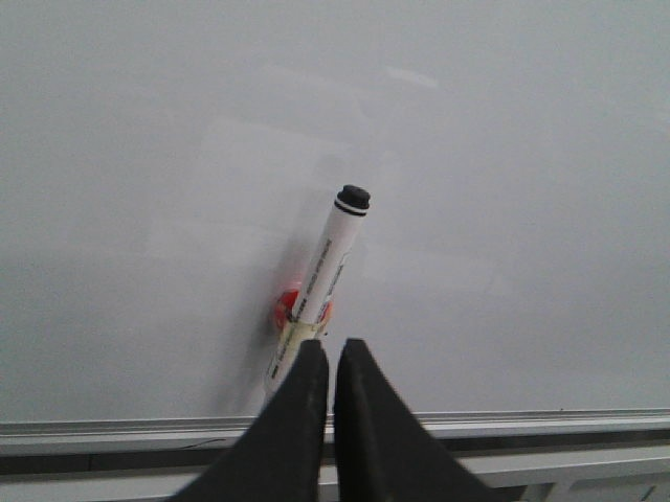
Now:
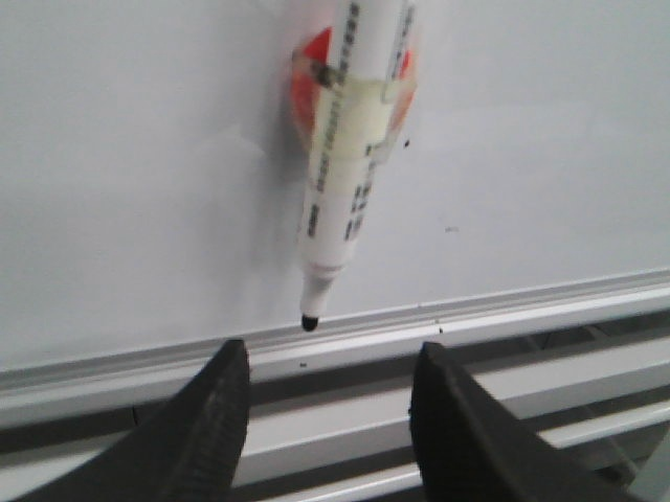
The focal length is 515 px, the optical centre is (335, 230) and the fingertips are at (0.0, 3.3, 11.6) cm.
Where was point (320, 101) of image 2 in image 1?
[286, 325]
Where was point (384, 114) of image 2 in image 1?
[313, 333]
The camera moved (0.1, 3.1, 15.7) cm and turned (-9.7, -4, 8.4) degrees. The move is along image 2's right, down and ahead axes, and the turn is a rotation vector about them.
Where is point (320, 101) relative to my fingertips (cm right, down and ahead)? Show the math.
Same point in image 1: (286, 325)
Lens distortion: small
Without the rotation = (286, 325) rotated by (9.7, 4, -8.4) degrees = (330, 240)
Disparity in y = 240 - 101 = 139 px
Pixels from centre = 240 - 230 = 10 px
Depth = (focal length * move down - pixels from centre * move ahead) / disparity = (515 * 3.1 - 10 * 15.7) / 139 = (1596.5 - 157) / 139 = 1439.5 / 139 = 10.4 cm
Right of the camera = (x - centre x) * depth / focal length = (320 - 335) * 10.4 / 515 = -0.3 cm
Down from the camera = (y - centre y) * depth / focal length = (101 - 230) * 10.4 / 515 = -2.6 cm
Offset = (right, down, depth) - fingertips = (-0.3, -2.6, 10.4) - (0.0, 3.3, 11.6) = (-0.3, -5.9, -1.2) cm
Would the fingertips close on that exact spot? no
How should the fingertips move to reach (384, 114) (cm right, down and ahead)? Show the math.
Same point in image 1: (313, 333)
Lens distortion: small
Without the rotation = (313, 333) rotated by (9.7, 4, -8.4) degrees = (358, 244)
Disparity in y = 244 - 114 = 130 px
Pixels from centre = 244 - 230 = 14 px
Depth = (focal length * move down - pixels from centre * move ahead) / disparity = (515 * 3.1 - 14 * 15.7) / 130 = (1596.5 - 219.8) / 130 = 1376.7 / 130 = 10.6 cm
Right of the camera = (x - centre x) * depth / focal length = (384 - 335) * 10.6 / 515 = 1.0 cm
Down from the camera = (y - centre y) * depth / focal length = (114 - 230) * 10.6 / 515 = -2.4 cm
Offset = (right, down, depth) - fingertips = (1.0, -2.4, 10.6) - (0.0, 3.3, 11.6) = (1.0, -5.7, -1.0) cm
Would the fingertips close on that exact spot? no
